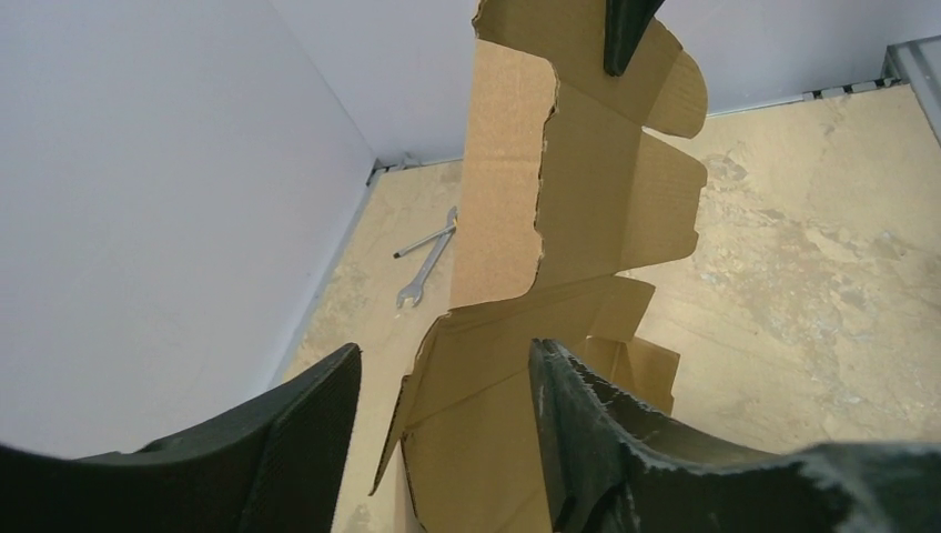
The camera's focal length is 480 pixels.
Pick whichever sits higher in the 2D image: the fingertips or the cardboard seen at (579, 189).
the cardboard seen at (579, 189)

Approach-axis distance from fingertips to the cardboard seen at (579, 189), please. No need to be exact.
102 millimetres

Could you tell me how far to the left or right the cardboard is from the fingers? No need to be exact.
57 millimetres to the right

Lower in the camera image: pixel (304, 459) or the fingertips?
pixel (304, 459)

